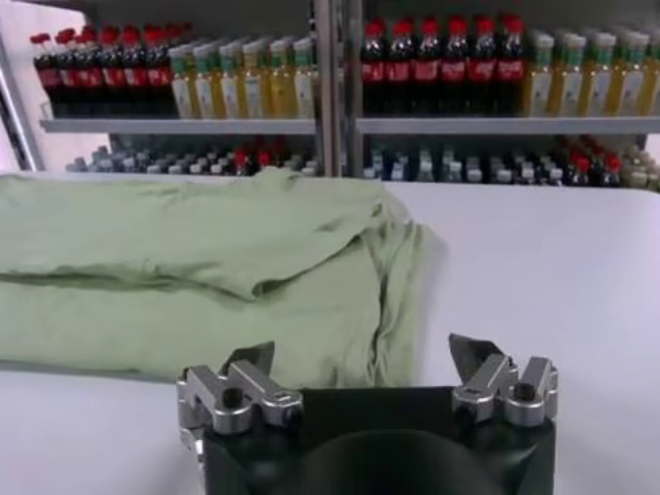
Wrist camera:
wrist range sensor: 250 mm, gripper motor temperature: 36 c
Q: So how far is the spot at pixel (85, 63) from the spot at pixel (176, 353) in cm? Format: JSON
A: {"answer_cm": 133}
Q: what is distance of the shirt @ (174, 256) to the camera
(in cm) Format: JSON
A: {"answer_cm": 39}
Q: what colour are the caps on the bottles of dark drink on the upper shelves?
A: the caps on those bottles are red.
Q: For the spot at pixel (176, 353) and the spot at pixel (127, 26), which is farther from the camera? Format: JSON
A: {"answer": "spot at pixel (127, 26)"}
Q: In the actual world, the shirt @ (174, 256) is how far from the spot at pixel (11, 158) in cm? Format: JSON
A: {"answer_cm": 242}
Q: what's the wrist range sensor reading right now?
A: 250 mm
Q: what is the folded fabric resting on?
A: the folded fabric is resting on a white table.
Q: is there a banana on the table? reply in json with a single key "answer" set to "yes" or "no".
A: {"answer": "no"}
